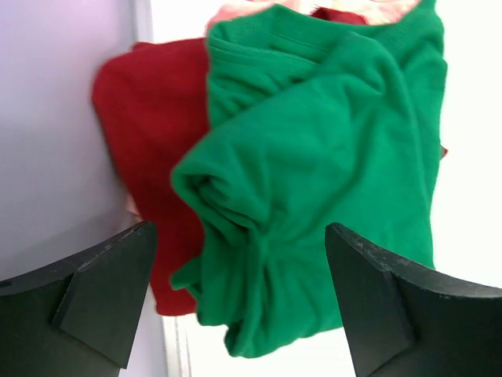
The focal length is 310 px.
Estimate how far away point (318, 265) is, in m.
0.201
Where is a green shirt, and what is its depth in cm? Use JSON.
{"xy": [323, 137], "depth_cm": 16.7}
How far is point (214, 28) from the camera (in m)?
0.181
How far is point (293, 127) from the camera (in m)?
0.157
